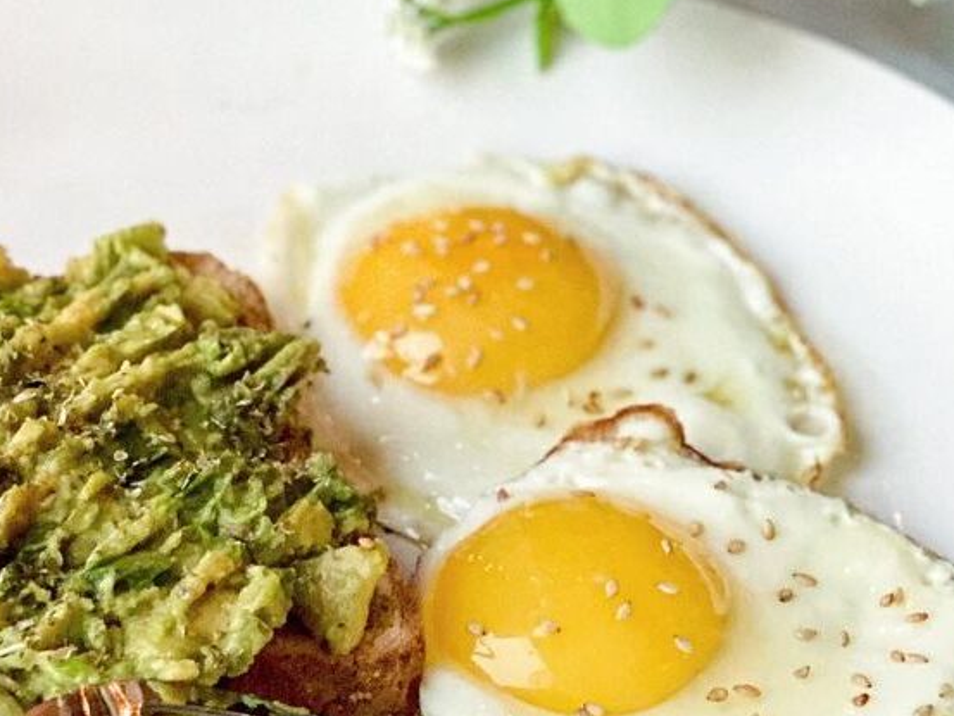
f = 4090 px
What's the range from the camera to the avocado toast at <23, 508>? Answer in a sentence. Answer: The avocado toast at <23, 508> is at a depth of 598 millimeters.
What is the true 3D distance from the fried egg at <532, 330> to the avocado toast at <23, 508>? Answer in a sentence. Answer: The vector from the fried egg at <532, 330> to the avocado toast at <23, 508> has a length of 113 millimeters.
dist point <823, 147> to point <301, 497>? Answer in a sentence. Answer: The vector from point <823, 147> to point <301, 497> has a length of 143 millimeters.
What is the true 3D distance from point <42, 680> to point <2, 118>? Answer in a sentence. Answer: A straight line from point <42, 680> to point <2, 118> would be 154 millimeters long.
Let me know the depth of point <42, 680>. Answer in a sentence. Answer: From the lens, point <42, 680> is about 588 millimeters away.
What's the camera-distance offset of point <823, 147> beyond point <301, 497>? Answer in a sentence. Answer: Seen from the camera, point <823, 147> lies further off than point <301, 497> by about 95 millimeters.
